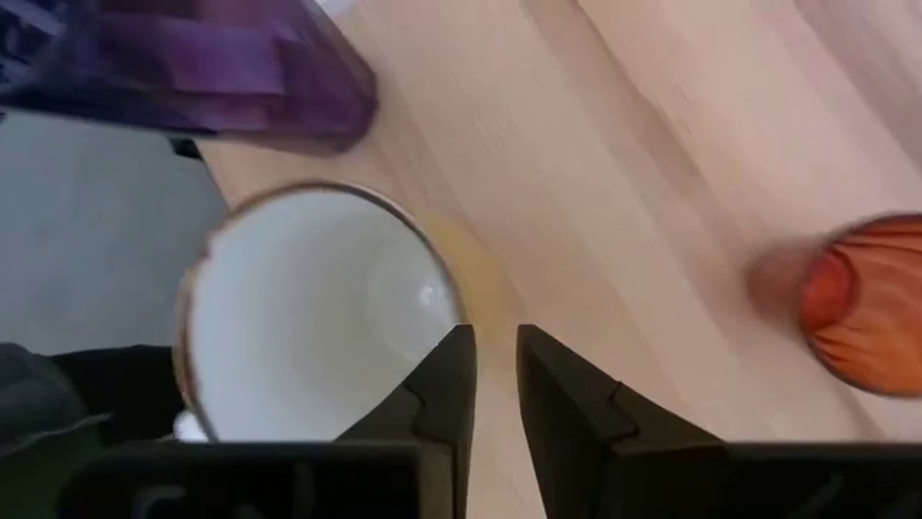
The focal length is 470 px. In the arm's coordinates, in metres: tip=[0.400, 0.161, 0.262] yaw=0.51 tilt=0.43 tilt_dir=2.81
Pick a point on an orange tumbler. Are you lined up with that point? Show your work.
Orange tumbler: at (837, 286)
Where the gripper would land: (555, 292)
Error right in the picture ≈ 0.174 m
Error up in the picture ≈ -0.004 m
Picture right, in the arm's axes = (cos(yaw), sin(yaw)) = (cos(0.51), sin(0.51)) = (0.873, 0.488)
Picture up, in the arm's axes = (-sin(yaw), cos(yaw)) = (-0.488, 0.873)
Move = error right * picture right + error up * picture up = 0.174 * (0.873, 0.488) + (-0.004) * (-0.488, 0.873) = (0.154, 0.081) m
Goal = tip + move = (0.400, 0.161) + (0.154, 0.081) = (0.554, 0.242) m
Length of the move = sqrt(0.154^2 + 0.081^2) = 0.174 m
Lined up (within 0.02 m)? 0.174 >= 0.02, so no
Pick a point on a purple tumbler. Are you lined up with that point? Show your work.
Purple tumbler: at (199, 67)
Where the gripper would land: (555, 292)
Error right in the picture ≈ -0.109 m
Error up in the picture ≈ 0.082 m
Picture right, in the arm's axes = (cos(yaw), sin(yaw)) = (cos(0.51), sin(0.51)) = (0.873, 0.488)
Picture up, in the arm's axes = (-sin(yaw), cos(yaw)) = (-0.488, 0.873)
Move = error right * picture right + error up * picture up = -0.109 * (0.873, 0.488) + 0.082 * (-0.488, 0.873) = (-0.135, 0.018) m
Goal = tip + move = (0.400, 0.161) + (-0.135, 0.018) = (0.265, 0.179) m
Length of the move = sqrt((-0.135)^2 + 0.018^2) = 0.136 m
Lined up (within 0.02 m)? 0.136 >= 0.02, so no
